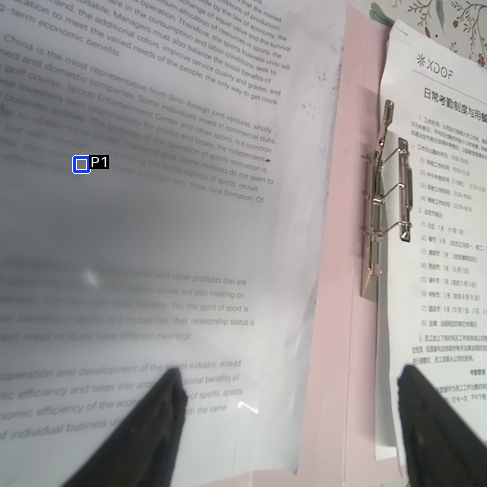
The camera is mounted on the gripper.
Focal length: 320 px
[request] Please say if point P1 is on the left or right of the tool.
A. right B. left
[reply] B
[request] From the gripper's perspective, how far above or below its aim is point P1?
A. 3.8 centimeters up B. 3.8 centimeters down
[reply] A
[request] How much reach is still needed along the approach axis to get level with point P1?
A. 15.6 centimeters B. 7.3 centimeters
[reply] B
